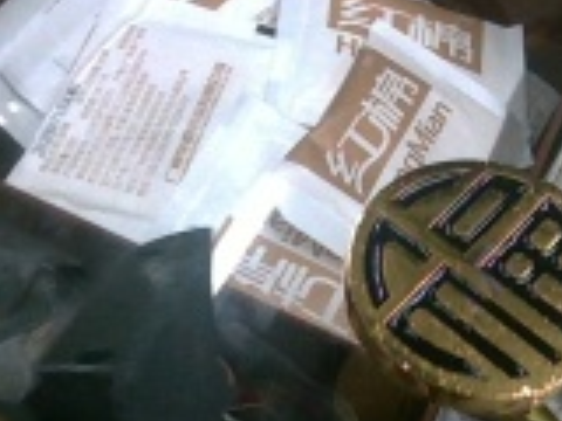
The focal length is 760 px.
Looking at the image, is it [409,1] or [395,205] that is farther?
[409,1]

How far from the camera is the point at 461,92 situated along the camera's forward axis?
0.188 metres

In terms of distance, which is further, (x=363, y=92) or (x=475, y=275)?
(x=363, y=92)

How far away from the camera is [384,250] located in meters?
0.091

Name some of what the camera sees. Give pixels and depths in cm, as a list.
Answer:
- gold knob (482,282): 8.8 cm

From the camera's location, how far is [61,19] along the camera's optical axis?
18.9 cm

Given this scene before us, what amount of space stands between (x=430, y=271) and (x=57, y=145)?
0.356 feet

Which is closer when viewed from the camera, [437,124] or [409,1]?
[437,124]

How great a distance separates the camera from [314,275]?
154 millimetres

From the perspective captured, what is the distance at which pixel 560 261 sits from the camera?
0.087 m

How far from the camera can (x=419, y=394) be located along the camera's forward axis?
0.085 metres

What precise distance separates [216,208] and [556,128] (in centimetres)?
7.3

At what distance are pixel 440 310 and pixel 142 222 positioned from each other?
0.090 metres

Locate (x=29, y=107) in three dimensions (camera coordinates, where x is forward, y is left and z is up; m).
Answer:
(0.181, 0.057, 0.023)

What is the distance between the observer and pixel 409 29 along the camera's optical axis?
0.197 meters

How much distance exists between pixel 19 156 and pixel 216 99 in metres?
0.045

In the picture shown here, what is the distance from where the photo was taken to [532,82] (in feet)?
0.664

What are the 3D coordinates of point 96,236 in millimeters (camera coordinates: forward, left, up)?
(139, 32, -5)
